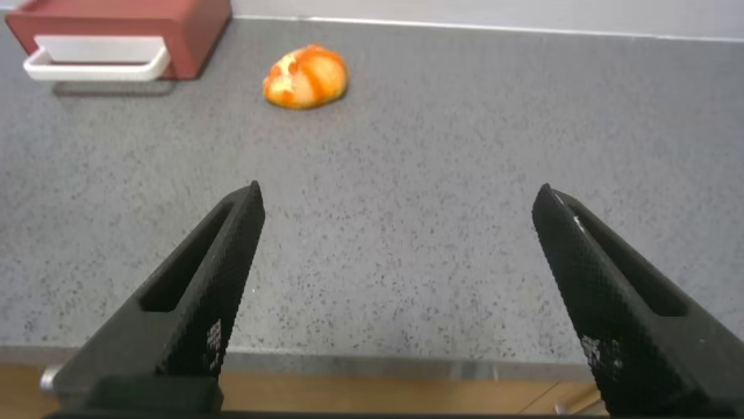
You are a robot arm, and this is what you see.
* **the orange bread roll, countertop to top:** 2 in
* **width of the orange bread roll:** 4 in
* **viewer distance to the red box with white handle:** 17 in
